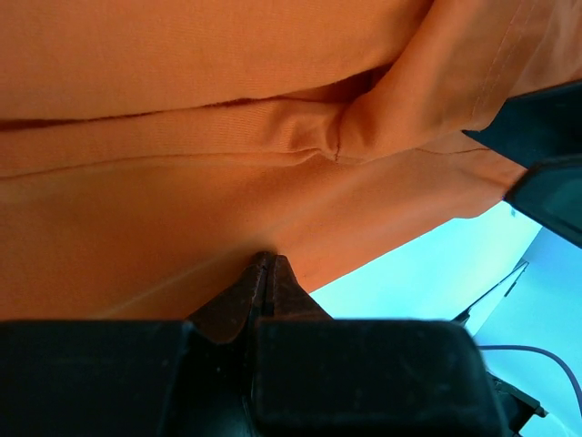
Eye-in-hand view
closer to viewer pixel (470, 127) vs pixel (384, 312): pixel (470, 127)
pixel (128, 66) depth from viewpoint: 7.3 cm
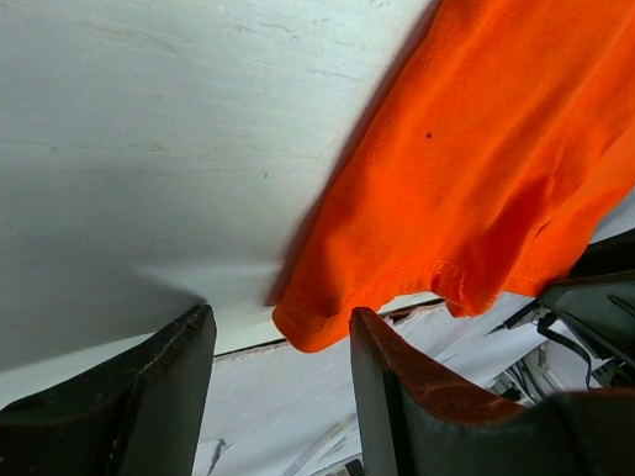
closer to viewer pixel (62, 42) vs pixel (274, 153): pixel (62, 42)
pixel (475, 353) depth from viewpoint: 50.1 cm
